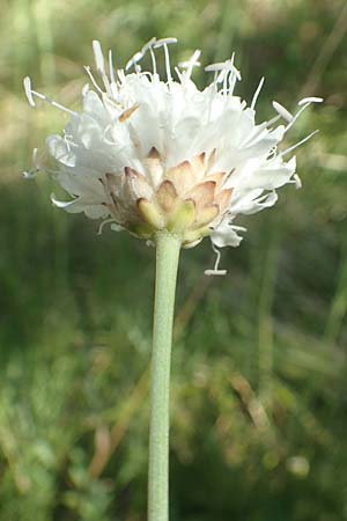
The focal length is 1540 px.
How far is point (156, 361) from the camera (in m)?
0.15
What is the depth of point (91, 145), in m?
0.16
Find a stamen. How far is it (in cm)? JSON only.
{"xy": [53, 103], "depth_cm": 16.7}
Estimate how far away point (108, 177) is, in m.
0.16
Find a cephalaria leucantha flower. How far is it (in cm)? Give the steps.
Pixel: (170, 149)
Edge pixels: (50, 136), (295, 166)
Span in the image = √((295 - 50)² + (166 - 136)²) = 247 px
Physical span ≈ 2.6 cm
Distance = focal length · physical span / span in the image = 1540 · 2.6 / 247 = 16.2 cm
